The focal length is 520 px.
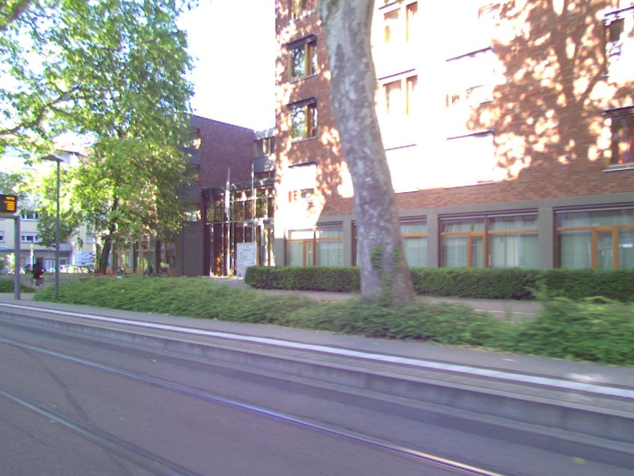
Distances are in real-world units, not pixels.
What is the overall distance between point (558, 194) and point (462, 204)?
359 centimetres

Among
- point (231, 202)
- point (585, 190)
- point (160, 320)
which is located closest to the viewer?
point (160, 320)

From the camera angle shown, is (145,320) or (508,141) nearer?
(145,320)

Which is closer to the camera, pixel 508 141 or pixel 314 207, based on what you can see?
pixel 508 141

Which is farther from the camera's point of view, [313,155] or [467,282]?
[313,155]

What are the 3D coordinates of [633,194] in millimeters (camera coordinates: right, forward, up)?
(9913, 16085, 1330)

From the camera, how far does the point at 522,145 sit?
18600mm

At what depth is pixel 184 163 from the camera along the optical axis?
39.2m

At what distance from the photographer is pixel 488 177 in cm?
1935

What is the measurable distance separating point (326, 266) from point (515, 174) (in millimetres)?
10115

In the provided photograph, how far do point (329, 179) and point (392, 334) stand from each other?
674 inches

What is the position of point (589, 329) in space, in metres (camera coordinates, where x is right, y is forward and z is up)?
(3.40, 6.36, -1.11)

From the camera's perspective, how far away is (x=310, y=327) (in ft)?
31.0

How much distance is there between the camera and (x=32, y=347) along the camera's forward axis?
9.74 m

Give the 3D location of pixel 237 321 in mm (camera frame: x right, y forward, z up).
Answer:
(-1628, 10727, -1658)

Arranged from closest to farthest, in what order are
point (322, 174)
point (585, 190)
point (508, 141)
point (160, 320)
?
point (160, 320) → point (585, 190) → point (508, 141) → point (322, 174)

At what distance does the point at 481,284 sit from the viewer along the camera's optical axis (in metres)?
17.4

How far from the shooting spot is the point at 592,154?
16938 mm

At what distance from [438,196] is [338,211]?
532 cm

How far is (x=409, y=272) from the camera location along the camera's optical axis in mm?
8993

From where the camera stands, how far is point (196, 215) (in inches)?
1787

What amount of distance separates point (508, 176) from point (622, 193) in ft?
12.4

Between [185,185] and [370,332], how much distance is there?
3809 cm
